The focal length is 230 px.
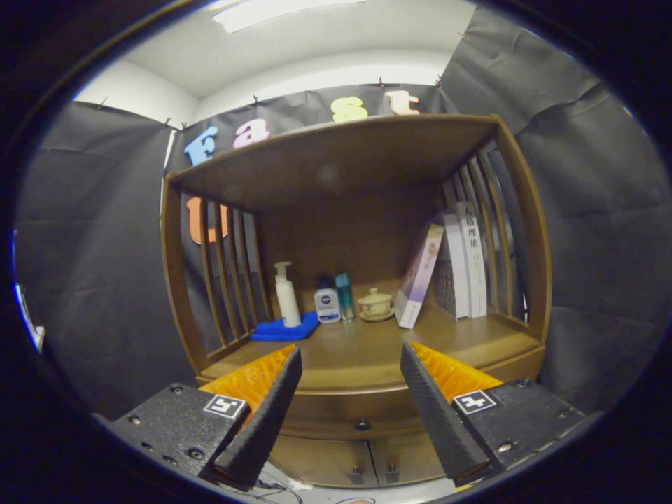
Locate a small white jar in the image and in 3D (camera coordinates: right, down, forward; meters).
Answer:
(327, 306), at (-0.021, 0.154, 0.547)

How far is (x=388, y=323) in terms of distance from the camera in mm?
475

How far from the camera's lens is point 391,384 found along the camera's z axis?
0.753 feet

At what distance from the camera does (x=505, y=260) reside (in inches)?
12.51

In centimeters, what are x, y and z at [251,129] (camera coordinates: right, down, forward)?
(-51.7, -83.9, 109.1)

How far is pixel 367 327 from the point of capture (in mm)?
468

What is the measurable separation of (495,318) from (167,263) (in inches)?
23.17

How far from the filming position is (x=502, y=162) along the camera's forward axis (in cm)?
72.1

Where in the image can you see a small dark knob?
[362, 424]

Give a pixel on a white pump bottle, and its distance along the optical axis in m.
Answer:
(286, 295), 0.528 m

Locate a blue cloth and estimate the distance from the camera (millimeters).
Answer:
[283,333], 456 millimeters

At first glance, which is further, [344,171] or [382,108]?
[382,108]

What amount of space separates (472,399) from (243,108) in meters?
1.75

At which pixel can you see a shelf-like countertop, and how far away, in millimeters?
(362, 353), 342 millimeters

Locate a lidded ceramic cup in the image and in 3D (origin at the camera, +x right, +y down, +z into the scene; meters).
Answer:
(375, 304), at (0.088, 0.136, 0.488)

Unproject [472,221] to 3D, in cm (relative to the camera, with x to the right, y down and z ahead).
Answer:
(26.8, -7.0, 38.2)

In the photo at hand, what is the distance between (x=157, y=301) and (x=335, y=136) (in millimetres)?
1185

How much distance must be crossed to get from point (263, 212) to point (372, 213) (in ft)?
1.02

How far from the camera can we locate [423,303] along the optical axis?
1.786ft

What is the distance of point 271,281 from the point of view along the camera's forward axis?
2.036 feet

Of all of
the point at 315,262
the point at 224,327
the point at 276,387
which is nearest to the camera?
the point at 276,387

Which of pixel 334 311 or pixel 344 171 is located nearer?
pixel 344 171

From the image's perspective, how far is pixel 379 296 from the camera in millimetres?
510
